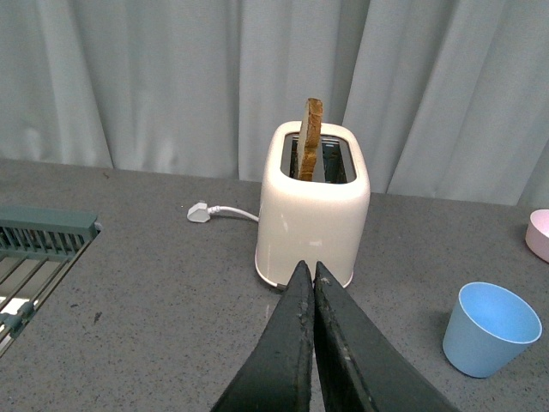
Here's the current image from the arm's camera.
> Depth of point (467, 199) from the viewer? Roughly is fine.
About 27 inches.
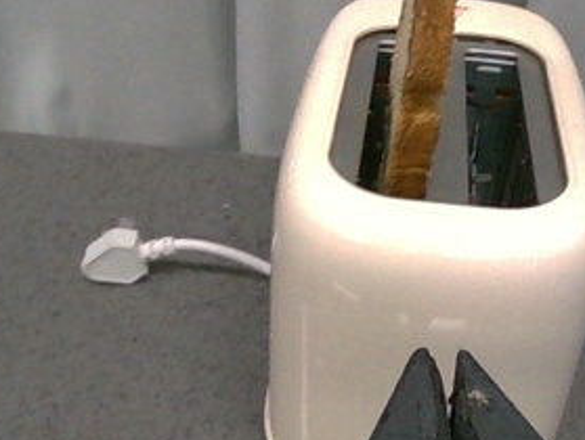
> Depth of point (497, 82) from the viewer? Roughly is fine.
About 16 inches.
